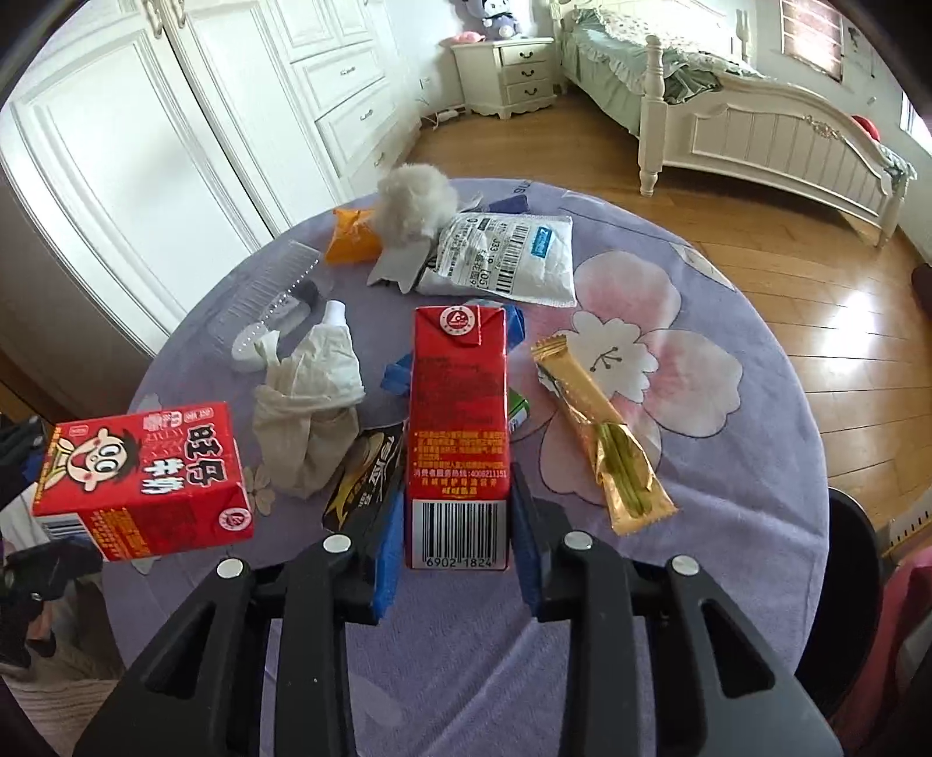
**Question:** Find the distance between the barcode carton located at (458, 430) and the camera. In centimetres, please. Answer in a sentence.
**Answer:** The range from the camera to the barcode carton located at (458, 430) is 10.3 centimetres.

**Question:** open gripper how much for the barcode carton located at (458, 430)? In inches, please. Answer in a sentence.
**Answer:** To fit around the barcode carton located at (458, 430), the fingers should spread 1.1 inches.

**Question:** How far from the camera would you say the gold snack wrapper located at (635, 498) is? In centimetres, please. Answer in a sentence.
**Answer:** Looking through the camera, the gold snack wrapper located at (635, 498) is about 13.4 centimetres away.

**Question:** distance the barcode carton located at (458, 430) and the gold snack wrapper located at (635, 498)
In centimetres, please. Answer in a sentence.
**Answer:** The 3D distance between the barcode carton located at (458, 430) and the gold snack wrapper located at (635, 498) comes to 8.8 centimetres.

